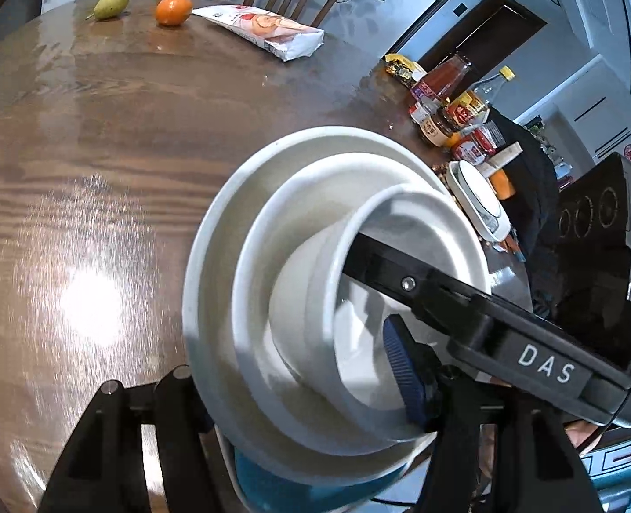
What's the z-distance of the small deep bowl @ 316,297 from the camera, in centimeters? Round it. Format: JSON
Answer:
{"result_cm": 6}
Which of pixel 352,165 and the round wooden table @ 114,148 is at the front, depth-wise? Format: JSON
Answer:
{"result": "pixel 352,165"}
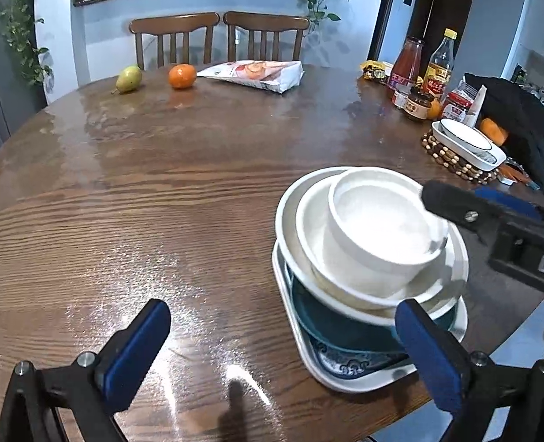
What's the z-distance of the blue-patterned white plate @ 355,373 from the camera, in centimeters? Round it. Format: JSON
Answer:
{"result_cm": 16}
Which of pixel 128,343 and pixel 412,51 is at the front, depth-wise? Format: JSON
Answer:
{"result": "pixel 128,343"}
